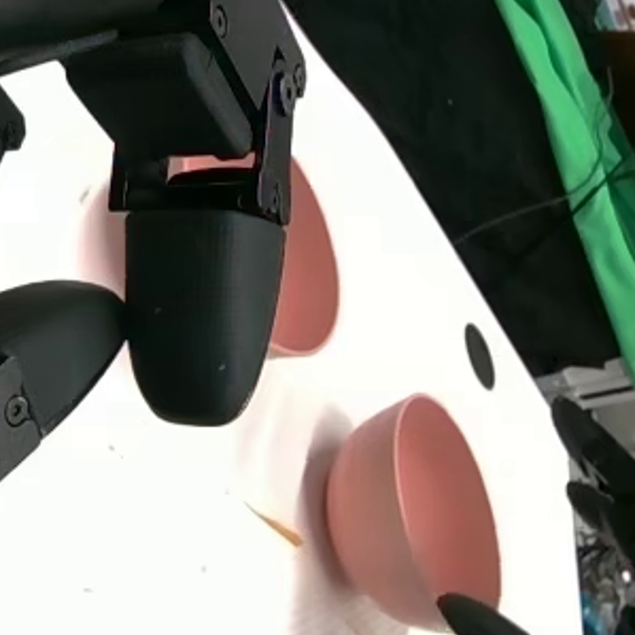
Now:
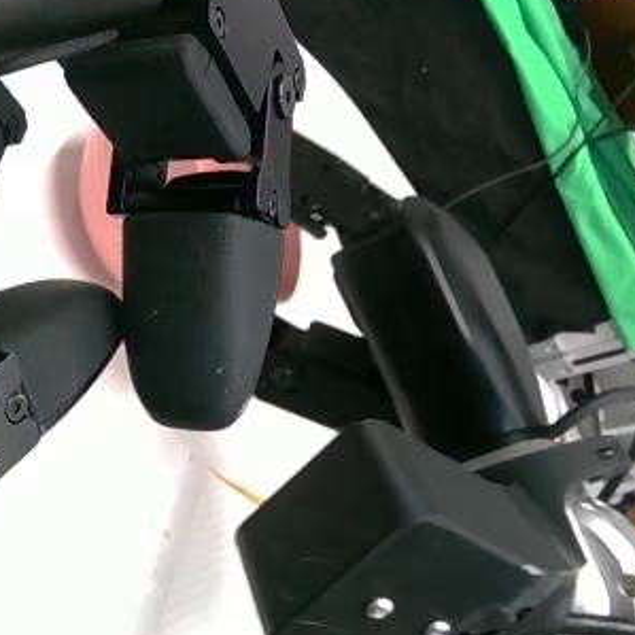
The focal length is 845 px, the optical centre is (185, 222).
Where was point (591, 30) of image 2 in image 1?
[614, 68]
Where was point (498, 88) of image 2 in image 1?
[521, 122]
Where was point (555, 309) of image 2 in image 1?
[565, 342]
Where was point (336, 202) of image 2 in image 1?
moved
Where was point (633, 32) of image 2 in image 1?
out of view
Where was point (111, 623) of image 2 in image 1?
out of view
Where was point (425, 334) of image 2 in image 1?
moved
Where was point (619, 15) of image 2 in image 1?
out of view
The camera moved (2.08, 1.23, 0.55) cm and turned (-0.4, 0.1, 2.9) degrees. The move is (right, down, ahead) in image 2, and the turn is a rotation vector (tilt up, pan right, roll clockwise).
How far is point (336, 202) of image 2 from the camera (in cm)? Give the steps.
Same point in image 1: it moved, so can't triangulate
Estimated depth ≈ 28.5 cm
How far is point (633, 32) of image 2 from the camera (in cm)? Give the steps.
Same point in image 1: out of view, so can't triangulate
Estimated depth ≈ 114.8 cm
